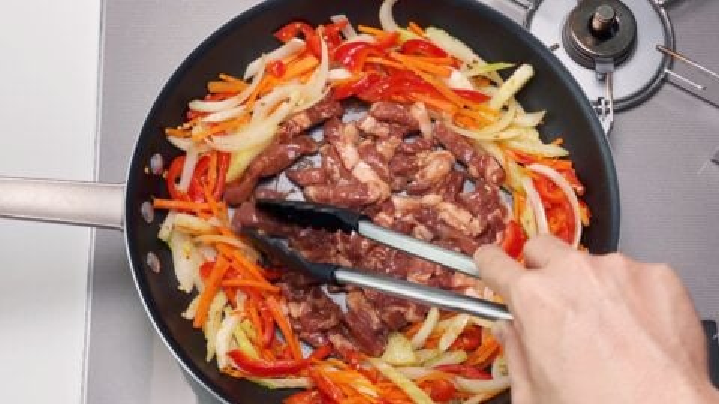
> From the camera, how far is the metal tongs at (363, 277) (centimetres)? Use a full sentence.
The metal tongs at (363, 277) has a depth from the camera of 63.3 centimetres.
> What depth does the camera see the carrot strip at (210, 291) at (centimetres)? Use a full sentence.
Relative to the camera, the carrot strip at (210, 291) sits at a depth of 73.4 centimetres.
> Width across the red bell pepper strip at (267, 365), please. Give it in centimetres. Use a full sentence.
Width-wise, the red bell pepper strip at (267, 365) comes in at 0.9 centimetres.
> Before I go further, how long is the pork slice at (268, 166) (centimetres)? Use a full sentence.
The maximum extent of the pork slice at (268, 166) is roughly 6.3 centimetres.
